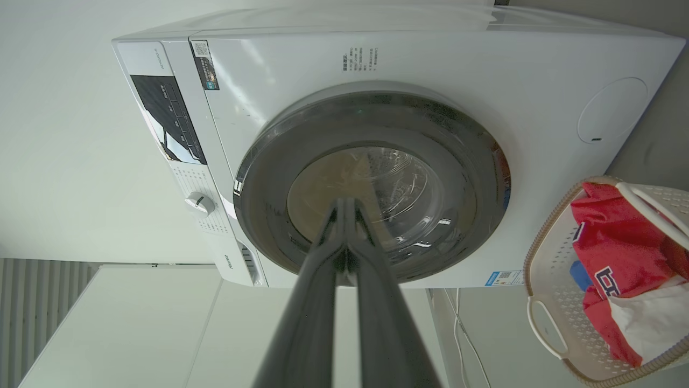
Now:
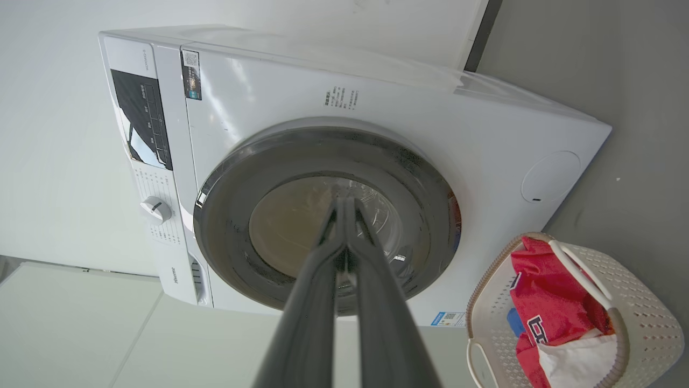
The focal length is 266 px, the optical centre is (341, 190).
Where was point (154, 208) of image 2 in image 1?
[197, 202]
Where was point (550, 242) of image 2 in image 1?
[617, 185]
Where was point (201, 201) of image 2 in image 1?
[239, 190]
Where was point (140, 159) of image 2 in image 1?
[176, 158]
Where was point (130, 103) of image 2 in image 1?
[155, 105]
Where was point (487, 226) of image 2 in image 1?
[540, 176]
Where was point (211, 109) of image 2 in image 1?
[232, 96]
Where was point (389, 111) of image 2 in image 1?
[415, 64]
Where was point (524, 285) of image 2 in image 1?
[588, 236]
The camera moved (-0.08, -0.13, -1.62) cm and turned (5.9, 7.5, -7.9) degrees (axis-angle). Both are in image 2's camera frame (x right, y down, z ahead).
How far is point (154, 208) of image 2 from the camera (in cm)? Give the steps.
Same point in image 1: (197, 202)
Lens distortion: small
Corrected for the turn = (197, 202) rotated by (-5.9, -7.5, 7.9) degrees = (145, 207)
Parallax in x = 145 - 154 = -9 px, too small to triangulate
Estimated depth ≈ 49.3 cm
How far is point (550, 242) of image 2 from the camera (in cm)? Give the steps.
Same point in image 1: (617, 185)
Lens distortion: too large to triangulate
Estimated depth ≈ 39.6 cm
